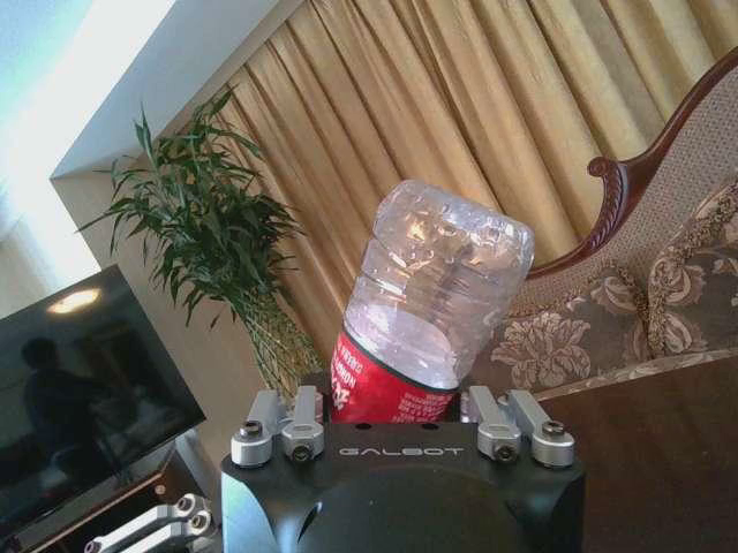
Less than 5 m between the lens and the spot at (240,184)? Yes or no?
Yes
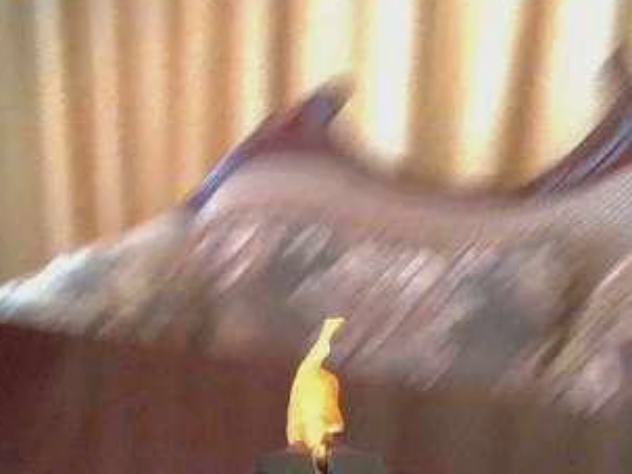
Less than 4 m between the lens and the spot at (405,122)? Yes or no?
Yes
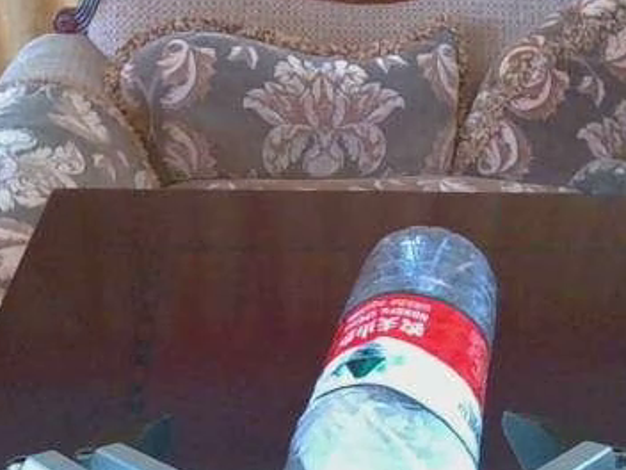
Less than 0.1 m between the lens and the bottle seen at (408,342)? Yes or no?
No
